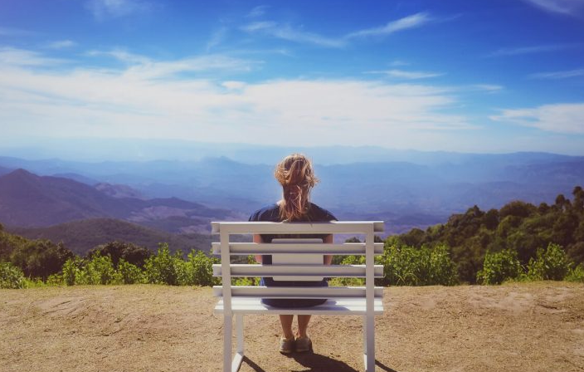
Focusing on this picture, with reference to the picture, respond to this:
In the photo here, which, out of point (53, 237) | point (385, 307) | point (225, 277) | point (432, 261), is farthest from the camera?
point (53, 237)

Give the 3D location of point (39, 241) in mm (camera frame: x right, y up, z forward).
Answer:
(-9439, -2064, 19332)

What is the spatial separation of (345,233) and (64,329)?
12.8 feet

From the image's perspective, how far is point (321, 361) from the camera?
196 inches

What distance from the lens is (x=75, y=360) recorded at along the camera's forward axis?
16.9 ft

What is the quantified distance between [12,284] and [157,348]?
4755mm

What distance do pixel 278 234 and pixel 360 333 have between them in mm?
2086

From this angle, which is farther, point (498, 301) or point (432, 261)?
point (432, 261)

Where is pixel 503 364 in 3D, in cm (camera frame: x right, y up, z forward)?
(200, -170, 484)

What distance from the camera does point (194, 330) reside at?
5903mm

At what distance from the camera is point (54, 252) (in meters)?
16.9

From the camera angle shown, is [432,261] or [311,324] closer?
[311,324]

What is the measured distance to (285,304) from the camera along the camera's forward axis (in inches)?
176

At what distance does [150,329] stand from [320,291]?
2.62 metres

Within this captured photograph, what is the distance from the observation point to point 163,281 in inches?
343

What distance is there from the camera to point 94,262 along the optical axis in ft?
29.3

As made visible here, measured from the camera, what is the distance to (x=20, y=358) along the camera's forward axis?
5.30m

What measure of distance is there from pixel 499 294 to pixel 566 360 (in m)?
1.93

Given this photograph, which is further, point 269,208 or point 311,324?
point 311,324

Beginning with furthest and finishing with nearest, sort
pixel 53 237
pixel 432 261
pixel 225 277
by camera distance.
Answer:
pixel 53 237 → pixel 432 261 → pixel 225 277

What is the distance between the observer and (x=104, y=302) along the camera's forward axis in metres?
6.71

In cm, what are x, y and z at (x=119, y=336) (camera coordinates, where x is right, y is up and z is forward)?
(-193, -168, 577)

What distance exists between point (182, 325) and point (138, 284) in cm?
260
